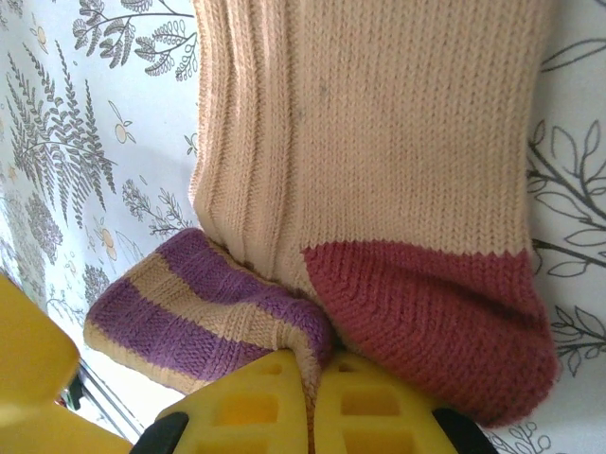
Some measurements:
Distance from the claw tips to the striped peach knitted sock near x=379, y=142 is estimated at 5.8cm.
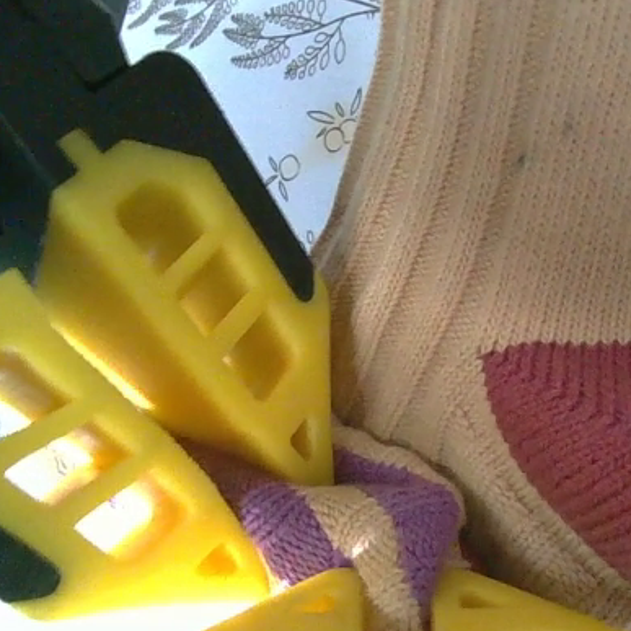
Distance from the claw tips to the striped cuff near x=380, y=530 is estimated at 1.6cm.
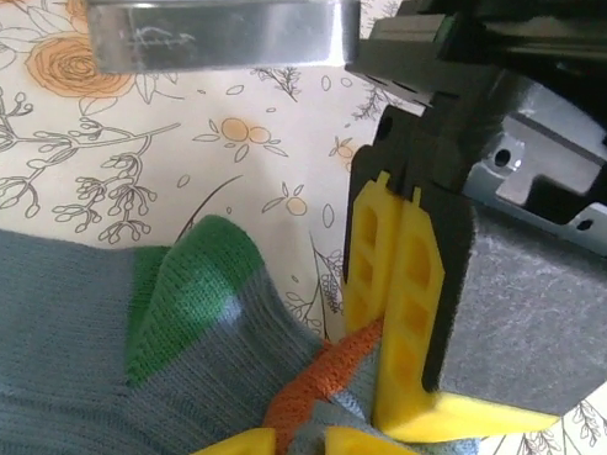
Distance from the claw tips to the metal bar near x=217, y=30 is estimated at 7.4cm.
